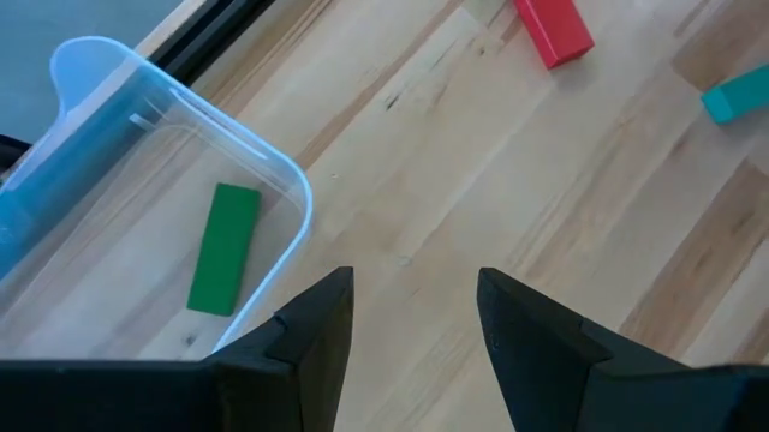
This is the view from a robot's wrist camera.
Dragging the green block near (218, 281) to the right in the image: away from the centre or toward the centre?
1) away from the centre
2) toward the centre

2

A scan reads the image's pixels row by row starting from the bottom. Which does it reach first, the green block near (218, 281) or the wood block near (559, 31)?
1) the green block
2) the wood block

1

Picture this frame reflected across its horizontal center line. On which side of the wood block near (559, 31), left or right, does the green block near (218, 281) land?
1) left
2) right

1

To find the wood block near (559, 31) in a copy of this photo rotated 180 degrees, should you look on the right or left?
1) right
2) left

2

